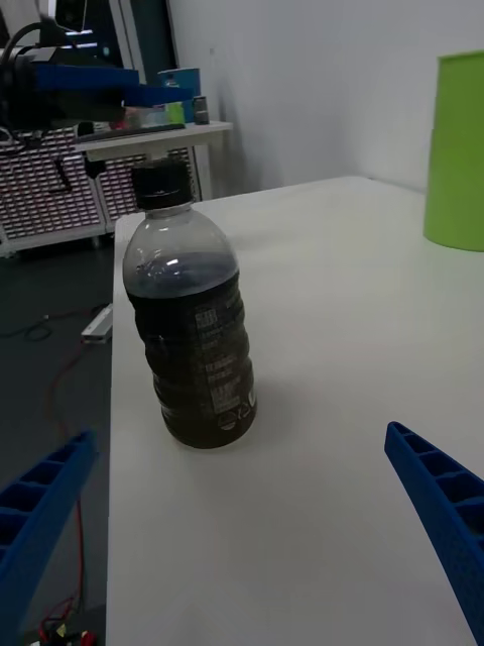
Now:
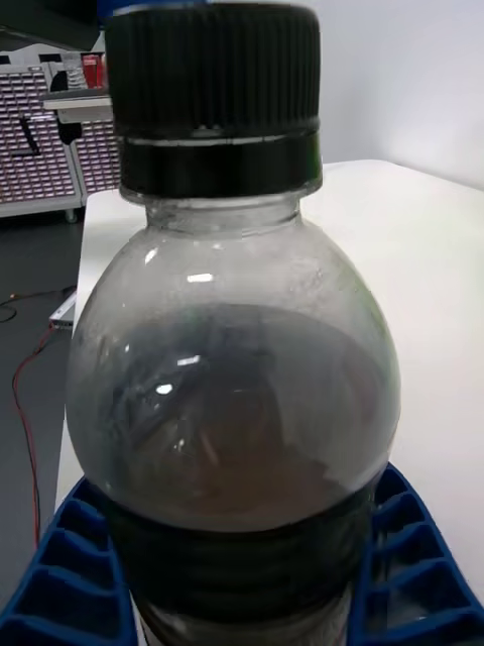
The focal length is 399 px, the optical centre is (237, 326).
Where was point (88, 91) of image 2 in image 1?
[111, 133]
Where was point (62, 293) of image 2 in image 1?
[91, 311]
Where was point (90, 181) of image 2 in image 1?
[113, 209]
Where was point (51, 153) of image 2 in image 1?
[78, 187]
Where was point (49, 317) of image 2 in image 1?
[81, 333]
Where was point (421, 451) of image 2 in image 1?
[322, 351]
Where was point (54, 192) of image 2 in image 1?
[81, 221]
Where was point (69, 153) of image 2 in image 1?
[93, 186]
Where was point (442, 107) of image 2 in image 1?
[397, 131]
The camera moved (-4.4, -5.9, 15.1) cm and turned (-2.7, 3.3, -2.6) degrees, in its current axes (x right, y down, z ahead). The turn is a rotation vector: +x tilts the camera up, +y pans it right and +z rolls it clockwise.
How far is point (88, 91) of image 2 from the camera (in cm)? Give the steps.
Same point in image 1: (111, 133)
Lens distortion: small
Without the rotation = (111, 133) rotated by (2.7, -3.3, 2.6) degrees = (92, 99)
Disparity in y = 99 - 91 = 8 px, too small to triangulate
Estimated depth ≈ 136.4 cm
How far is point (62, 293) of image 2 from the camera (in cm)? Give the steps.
Same point in image 1: (91, 311)
Lens distortion: small
Without the rotation = (91, 311) rotated by (2.7, -3.3, 2.6) degrees = (65, 284)
Disparity in y = 284 - 293 = -9 px, too small to triangulate
Estimated depth ≈ 223.9 cm
